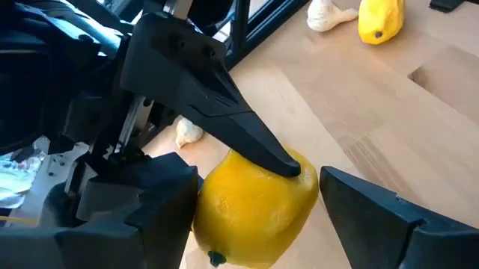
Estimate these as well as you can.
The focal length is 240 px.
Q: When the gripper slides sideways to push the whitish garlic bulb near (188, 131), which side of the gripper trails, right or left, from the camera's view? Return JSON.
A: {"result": "right"}
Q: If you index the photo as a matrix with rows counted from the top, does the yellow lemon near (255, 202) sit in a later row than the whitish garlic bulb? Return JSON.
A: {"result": "yes"}
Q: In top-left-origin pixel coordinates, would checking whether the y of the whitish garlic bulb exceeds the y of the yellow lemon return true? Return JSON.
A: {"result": "no"}
